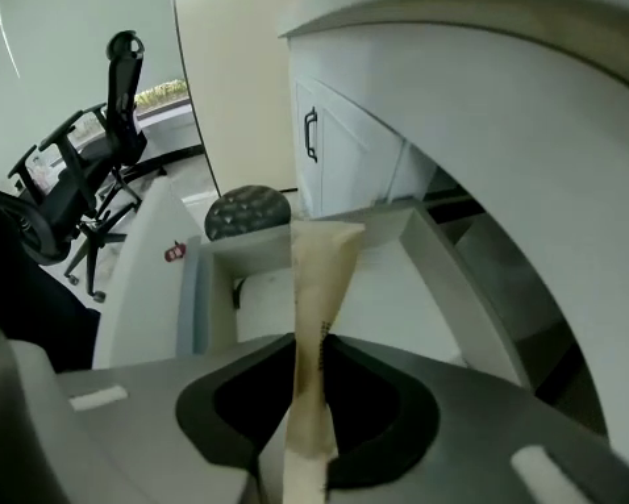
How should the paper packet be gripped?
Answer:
Gently, so it doesn't tear.
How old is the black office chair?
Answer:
Can't tell from the photo.
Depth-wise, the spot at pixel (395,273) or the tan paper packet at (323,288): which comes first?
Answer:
The tan paper packet at (323,288)
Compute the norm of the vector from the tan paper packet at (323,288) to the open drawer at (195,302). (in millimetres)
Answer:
115 millimeters
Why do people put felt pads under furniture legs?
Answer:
They keep the legs from scratching the floor.
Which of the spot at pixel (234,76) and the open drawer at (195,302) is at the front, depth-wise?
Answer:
The open drawer at (195,302)
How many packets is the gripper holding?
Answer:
Just one.
